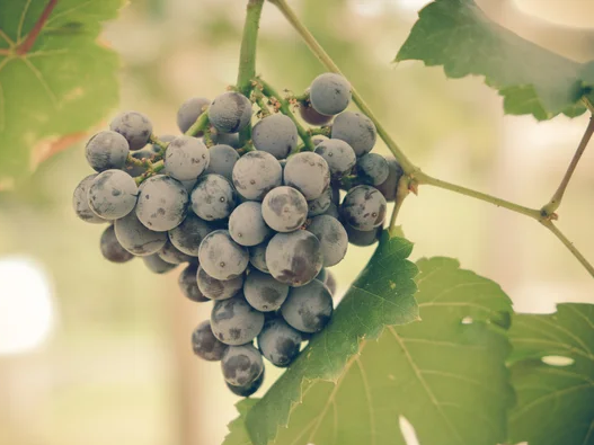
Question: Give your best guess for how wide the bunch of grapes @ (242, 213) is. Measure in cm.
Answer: Maybe 9.4 cm.

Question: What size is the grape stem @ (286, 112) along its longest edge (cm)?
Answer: 2.8 cm or so.

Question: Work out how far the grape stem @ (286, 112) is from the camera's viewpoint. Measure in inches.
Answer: Its depth is about 9.8 in.

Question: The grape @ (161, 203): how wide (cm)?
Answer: About 1.6 cm across.

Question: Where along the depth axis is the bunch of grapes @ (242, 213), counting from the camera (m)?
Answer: 0.229 m, roughly.

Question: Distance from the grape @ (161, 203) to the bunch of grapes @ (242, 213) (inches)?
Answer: Roughly 0.9 in.

